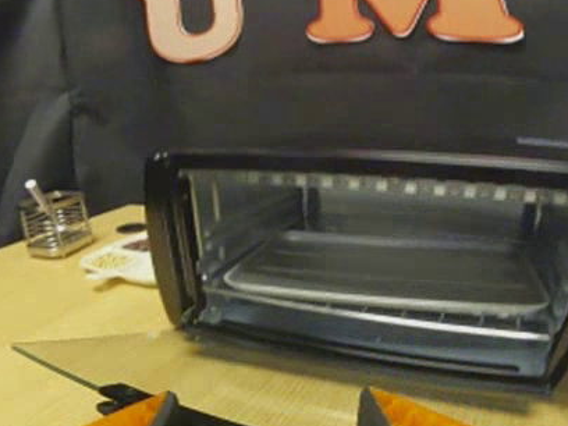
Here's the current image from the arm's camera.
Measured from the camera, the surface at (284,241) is 16.9in away.
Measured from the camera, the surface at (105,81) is 43.2in away.
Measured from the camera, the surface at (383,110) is 33.0in away.
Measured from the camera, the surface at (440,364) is 10.5in away.
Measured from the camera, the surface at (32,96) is 40.3in away.
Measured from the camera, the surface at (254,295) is 12.7in away.
